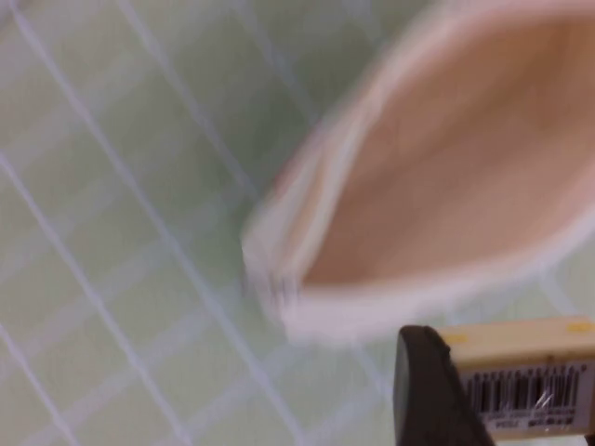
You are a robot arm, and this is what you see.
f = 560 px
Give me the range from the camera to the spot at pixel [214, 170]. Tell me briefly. Close to 0.308 metres.
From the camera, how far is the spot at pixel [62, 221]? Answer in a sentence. It's 0.310 metres away.
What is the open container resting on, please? The open container is on a green surface with white lines.
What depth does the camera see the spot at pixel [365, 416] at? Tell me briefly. Depth: 0.298 metres.
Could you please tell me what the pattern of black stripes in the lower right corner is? A barcode
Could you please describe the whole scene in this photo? A blurry open container with pale edges and a brown interior sits on a green surface marked with white lines. In the lower right corner, a black gripper part is beside a yellowish item with a barcode. The item with the barcode is in sharper focus than the background.
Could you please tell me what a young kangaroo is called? A joey
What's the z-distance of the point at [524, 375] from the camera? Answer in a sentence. It's roughly 0.109 metres from the lens.
